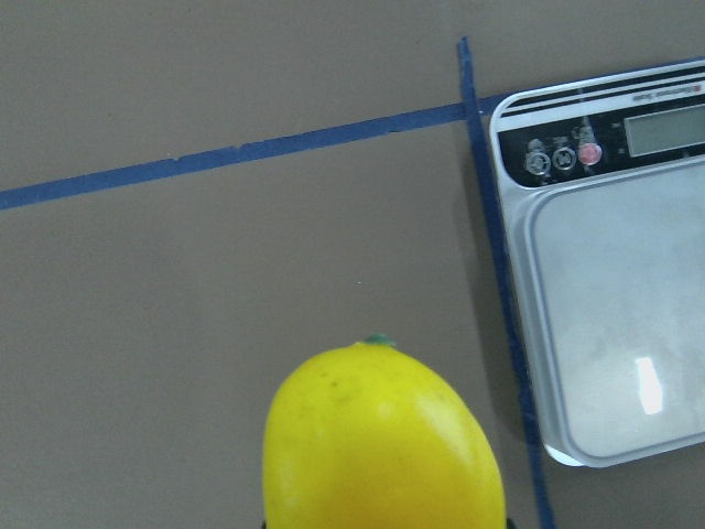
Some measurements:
In the real scene, the spot at pixel [115, 381] and the spot at pixel [366, 169] are separated by 183 millimeters, point to point.
The spot at pixel [179, 141] lies at a distance from the spot at pixel [479, 292] of about 189 millimeters.
Looking through the camera, the spot at pixel [589, 433] is about 267 millimeters away.
The Euclidean distance from the spot at pixel [589, 433] to the spot at pixel [630, 181] measures 133 millimeters.
The distance from the camera to the spot at pixel [179, 141] is 281 millimeters.
The spot at pixel [593, 58] has a depth from the camera of 300 millimeters.
The camera sees the spot at pixel [479, 292] at a depth of 297 millimeters.
